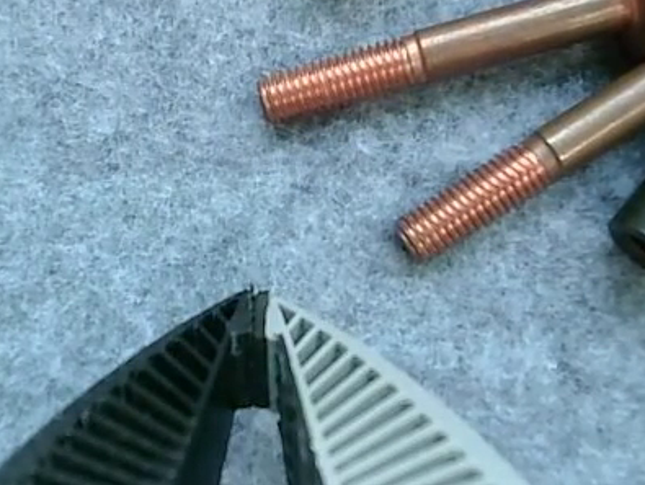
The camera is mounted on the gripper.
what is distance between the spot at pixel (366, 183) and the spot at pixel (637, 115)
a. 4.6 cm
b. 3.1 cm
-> a. 4.6 cm
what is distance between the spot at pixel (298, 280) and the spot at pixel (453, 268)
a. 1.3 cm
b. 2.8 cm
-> b. 2.8 cm
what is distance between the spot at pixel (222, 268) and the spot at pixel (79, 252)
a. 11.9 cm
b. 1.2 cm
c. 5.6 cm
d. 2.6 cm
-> d. 2.6 cm
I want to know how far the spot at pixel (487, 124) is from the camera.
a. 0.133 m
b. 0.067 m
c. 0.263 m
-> a. 0.133 m
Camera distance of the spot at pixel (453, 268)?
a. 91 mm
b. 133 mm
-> b. 133 mm
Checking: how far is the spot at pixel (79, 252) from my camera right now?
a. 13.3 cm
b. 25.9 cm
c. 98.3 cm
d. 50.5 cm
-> a. 13.3 cm
